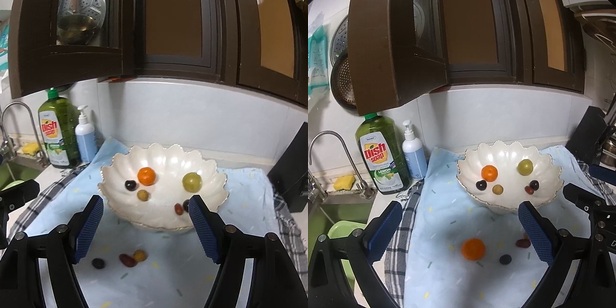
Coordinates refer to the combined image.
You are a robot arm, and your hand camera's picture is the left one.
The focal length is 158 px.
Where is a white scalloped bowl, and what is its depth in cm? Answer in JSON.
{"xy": [164, 160], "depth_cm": 44.9}
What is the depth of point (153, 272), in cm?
20.7
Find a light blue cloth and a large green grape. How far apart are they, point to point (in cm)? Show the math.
Light blue cloth: at (144, 285), depth: about 18.7 cm
Large green grape: at (191, 181), depth: about 35.2 cm
Difference across the image: about 18.1 cm
Depth difference = 35.2 - 18.7 = 16.5 cm
Straight-line distance = sqrt(difference across the image^2 + depth difference^2) = sqrt(18.1^2 + 16.5^2) = 24.5 cm
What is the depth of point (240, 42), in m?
0.318
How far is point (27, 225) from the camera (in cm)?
25.8
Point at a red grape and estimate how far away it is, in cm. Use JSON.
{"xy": [128, 260], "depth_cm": 21.9}
